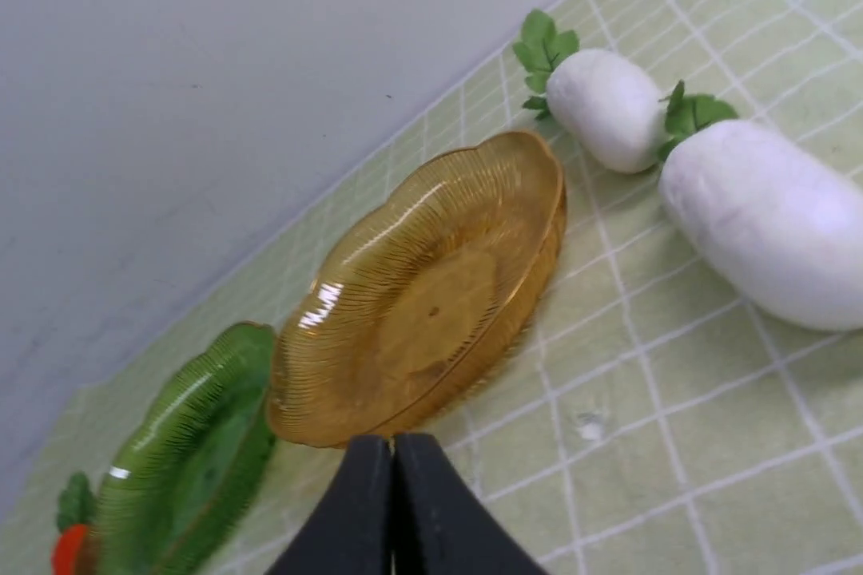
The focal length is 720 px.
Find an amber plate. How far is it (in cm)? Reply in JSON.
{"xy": [406, 322], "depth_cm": 51.4}
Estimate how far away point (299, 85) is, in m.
0.81
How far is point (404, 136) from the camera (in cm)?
80.5
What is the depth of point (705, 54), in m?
0.46
